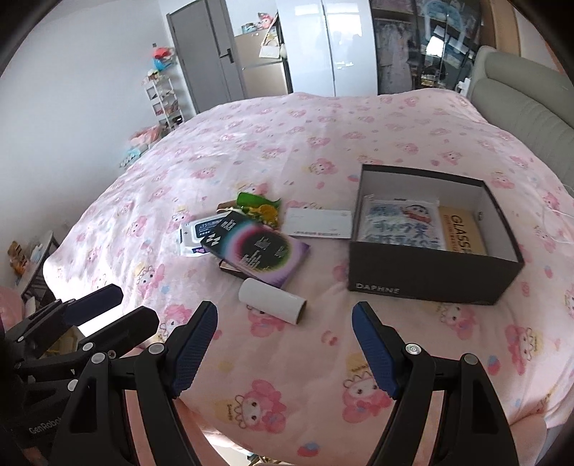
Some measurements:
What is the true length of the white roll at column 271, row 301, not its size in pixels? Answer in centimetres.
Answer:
10.3 centimetres.
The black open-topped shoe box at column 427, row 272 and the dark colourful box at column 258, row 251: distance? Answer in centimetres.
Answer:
27.9 centimetres.
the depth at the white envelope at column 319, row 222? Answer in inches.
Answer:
17.5 inches.
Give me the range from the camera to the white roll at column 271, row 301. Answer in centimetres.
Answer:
32.3 centimetres.
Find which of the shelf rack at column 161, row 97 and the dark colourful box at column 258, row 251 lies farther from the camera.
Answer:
The shelf rack.
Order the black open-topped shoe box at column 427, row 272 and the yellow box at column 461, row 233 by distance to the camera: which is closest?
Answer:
The black open-topped shoe box.
